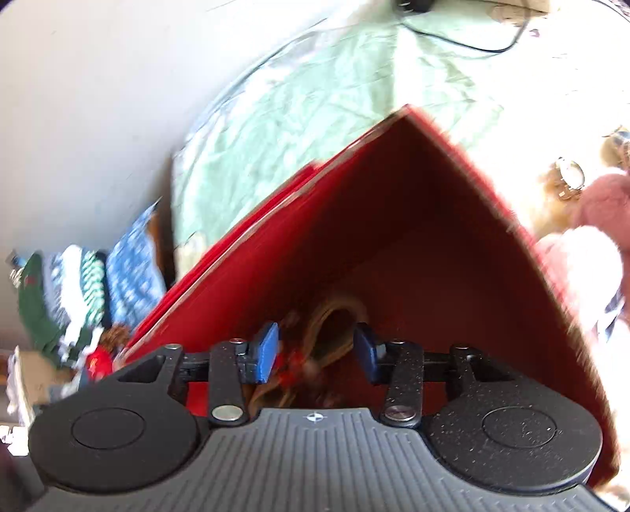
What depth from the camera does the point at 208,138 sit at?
0.43 meters

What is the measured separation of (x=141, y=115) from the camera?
40.4 cm

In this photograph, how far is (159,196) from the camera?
0.60 meters

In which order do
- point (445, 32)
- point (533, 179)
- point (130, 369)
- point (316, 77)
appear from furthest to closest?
point (316, 77) > point (445, 32) > point (533, 179) > point (130, 369)

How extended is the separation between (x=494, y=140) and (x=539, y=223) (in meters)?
0.09

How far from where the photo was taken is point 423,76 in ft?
0.85

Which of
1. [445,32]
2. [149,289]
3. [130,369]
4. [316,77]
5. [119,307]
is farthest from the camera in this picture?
[119,307]

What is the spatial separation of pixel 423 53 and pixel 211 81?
33.3 centimetres

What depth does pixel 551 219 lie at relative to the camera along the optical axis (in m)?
0.17

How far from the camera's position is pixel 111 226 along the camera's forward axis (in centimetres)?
61.8

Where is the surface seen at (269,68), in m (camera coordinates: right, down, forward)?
(-0.072, -0.291, 0.384)

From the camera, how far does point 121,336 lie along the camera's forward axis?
468mm

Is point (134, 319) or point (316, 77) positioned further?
point (134, 319)

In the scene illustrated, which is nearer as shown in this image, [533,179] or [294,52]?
[533,179]

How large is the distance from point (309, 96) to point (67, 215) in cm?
62.7

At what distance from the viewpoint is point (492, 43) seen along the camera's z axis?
0.22 meters

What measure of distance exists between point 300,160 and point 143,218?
0.39m

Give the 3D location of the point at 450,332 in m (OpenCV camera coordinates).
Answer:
(0.101, 0.057, 0.202)

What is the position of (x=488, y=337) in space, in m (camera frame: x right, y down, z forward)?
(0.129, 0.061, 0.188)

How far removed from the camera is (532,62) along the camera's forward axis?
7.64 inches

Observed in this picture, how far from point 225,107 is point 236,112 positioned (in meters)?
0.03

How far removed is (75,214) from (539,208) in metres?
0.83

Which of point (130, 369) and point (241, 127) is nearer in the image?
point (130, 369)
